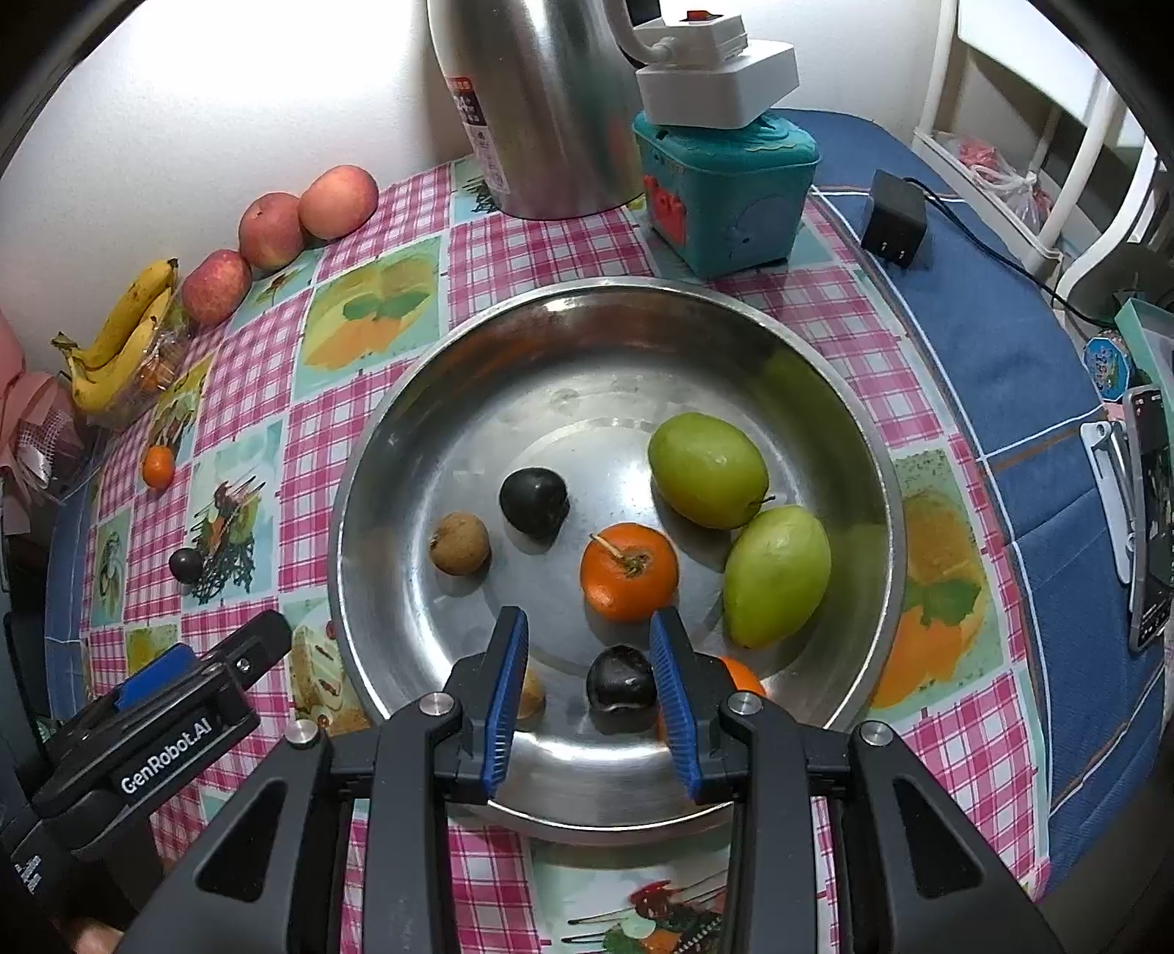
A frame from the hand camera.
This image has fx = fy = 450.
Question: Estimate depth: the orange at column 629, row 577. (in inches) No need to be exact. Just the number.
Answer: 6

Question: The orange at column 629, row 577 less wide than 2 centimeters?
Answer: no

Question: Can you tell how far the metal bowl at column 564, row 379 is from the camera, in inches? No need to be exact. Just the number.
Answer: 8

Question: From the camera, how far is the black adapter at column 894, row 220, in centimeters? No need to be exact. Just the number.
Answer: 18

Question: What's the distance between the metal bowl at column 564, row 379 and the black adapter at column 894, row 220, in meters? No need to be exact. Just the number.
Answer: 0.23

